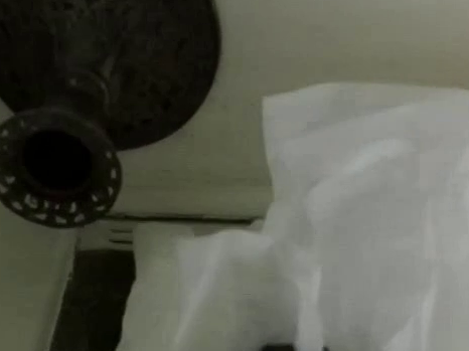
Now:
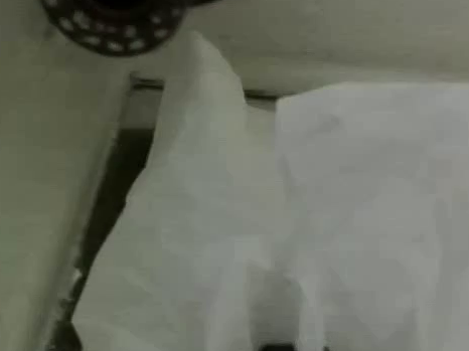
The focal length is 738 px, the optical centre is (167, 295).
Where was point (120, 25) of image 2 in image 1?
[64, 202]
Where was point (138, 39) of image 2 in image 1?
[80, 214]
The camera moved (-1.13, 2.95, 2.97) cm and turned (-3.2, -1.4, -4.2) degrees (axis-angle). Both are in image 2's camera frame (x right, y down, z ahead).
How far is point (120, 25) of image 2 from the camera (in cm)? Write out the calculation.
Same point in image 1: (64, 202)
Lens distortion: small
Corrected for the turn = (64, 202) rotated by (3.2, 1.4, 4.2) degrees = (90, 153)
Parallax in y = 153 − 25 = 128 px
Pixels from centre = 153 − 295 = -142 px
Depth = (focal length × move down − pixels from centre × move ahead) ÷ parallax = (738 × 2.95 − (-142) × 2.97) ÷ 128 = (2177.1 − (-421.74)) ÷ 128 = 2598.84 ÷ 128 = 20.3 cm
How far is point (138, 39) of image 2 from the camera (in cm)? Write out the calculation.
Same point in image 1: (80, 214)
Lens distortion: small
Corrected for the turn = (80, 214) rotated by (3.2, 1.4, 4.2) degrees = (105, 167)
Parallax in y = 167 − 39 = 128 px
Pixels from centre = 167 − 295 = -128 px
Depth = (focal length × move down − pixels from centre × move ahead) ÷ parallax = (738 × 2.95 − (-128) × 2.97) ÷ 128 = (2177.1 − (-380.16)) ÷ 128 = 2557.26 ÷ 128 = 20.0 cm
